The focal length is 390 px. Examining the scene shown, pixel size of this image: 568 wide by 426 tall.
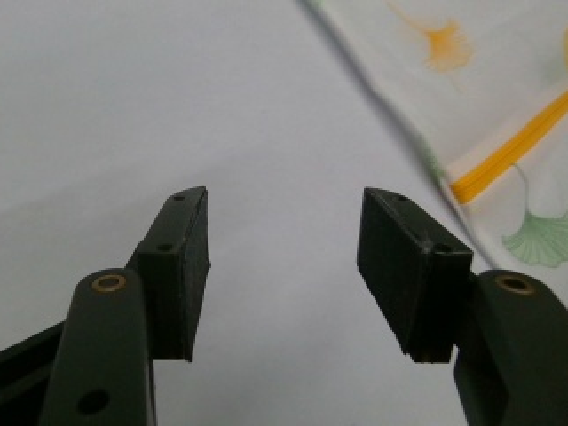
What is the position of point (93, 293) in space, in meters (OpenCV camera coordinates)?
(-0.034, 0.015, 0.066)

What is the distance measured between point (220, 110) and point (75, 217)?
0.265 feet

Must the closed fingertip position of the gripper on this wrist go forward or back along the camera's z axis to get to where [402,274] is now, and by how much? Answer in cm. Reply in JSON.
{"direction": "back", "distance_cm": 2.7}

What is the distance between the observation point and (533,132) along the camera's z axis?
256mm

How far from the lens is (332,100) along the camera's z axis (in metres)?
0.206

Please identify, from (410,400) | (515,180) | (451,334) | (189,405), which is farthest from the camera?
(515,180)

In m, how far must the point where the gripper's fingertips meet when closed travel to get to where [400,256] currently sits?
0.037

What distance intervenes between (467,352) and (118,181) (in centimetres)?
13.3

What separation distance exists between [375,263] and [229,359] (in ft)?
0.254

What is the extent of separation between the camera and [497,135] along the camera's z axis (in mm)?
243

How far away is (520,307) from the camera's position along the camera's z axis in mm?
68

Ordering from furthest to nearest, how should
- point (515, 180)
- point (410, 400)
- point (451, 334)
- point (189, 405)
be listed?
1. point (515, 180)
2. point (410, 400)
3. point (189, 405)
4. point (451, 334)

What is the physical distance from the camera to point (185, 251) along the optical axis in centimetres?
7.9

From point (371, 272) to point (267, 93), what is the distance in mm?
122

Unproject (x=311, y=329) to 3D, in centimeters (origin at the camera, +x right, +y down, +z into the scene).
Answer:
(1.1, 4.9, 16.2)

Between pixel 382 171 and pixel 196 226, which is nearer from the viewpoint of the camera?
pixel 196 226

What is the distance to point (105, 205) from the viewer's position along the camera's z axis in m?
0.147

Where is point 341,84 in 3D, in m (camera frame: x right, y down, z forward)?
(0.031, -0.070, 0.212)

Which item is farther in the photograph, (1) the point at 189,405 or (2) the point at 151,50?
(2) the point at 151,50

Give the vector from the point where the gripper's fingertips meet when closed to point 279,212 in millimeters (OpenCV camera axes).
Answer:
(-1, -2, 62)

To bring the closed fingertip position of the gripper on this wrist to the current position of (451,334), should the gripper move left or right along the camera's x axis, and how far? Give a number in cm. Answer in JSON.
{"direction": "right", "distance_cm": 3.5}

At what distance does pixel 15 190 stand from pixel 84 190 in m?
0.025

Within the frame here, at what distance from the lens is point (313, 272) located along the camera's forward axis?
0.171 m

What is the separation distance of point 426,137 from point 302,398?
152 mm

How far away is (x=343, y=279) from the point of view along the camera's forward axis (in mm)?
175

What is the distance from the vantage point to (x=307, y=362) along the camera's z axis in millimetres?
157

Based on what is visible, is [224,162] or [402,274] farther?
[224,162]
